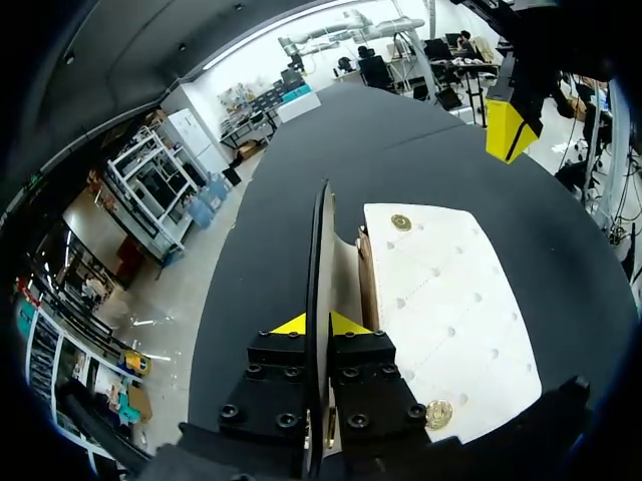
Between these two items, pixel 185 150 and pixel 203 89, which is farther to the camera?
pixel 203 89

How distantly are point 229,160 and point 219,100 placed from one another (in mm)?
1873

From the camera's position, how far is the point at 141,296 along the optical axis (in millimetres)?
2711

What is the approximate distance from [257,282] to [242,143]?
5.767 meters

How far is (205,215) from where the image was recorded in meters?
2.969

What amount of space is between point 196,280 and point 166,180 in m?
2.371

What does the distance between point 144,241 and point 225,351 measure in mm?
3243

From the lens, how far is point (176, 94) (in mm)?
3667

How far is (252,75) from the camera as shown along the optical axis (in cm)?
405.9

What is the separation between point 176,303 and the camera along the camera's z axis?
2028 mm

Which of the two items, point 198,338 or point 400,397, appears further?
point 198,338

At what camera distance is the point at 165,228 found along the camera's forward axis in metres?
2.575

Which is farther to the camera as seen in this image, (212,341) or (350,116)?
(350,116)

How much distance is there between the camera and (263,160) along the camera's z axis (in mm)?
857

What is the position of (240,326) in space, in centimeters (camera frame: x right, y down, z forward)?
(-12.6, 13.7, 29.7)

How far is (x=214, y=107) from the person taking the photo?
4.523 metres

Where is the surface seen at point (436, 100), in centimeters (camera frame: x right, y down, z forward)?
(113.1, -134.8, 151.7)

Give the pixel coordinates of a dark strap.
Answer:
[314, 263]
